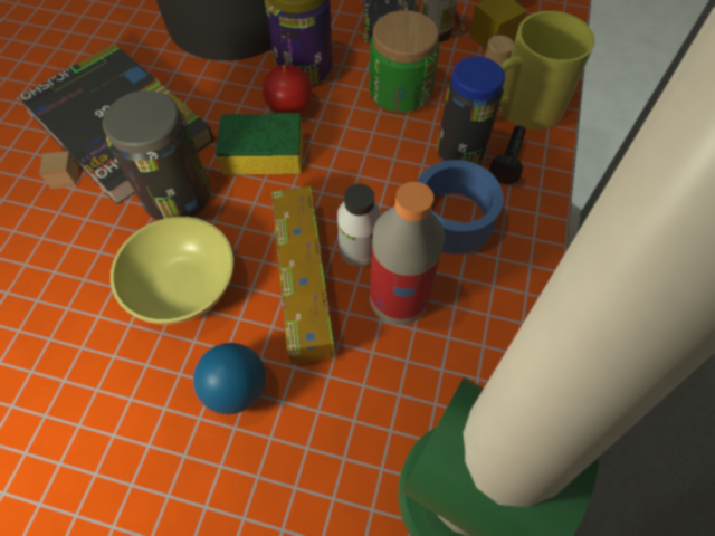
> For this image, determine the depth of the bolt at pixel (508, 162). (in cm) Just the number.
65.6
> Can you tell if the bowl at pixel (172, 270) is more than 130cm away from the camera?
No.
> Which one is farther, camera-wise: the point at (409, 402) or the point at (539, 80)?
point at (539, 80)
> Quick one: depth of the sponge at pixel (259, 144) (cm)? Just the number.
66.4
> Quick check: how far is the sponge at pixel (259, 144) from the bowl at pixel (172, 270) (cm)? Just the number.
17.8
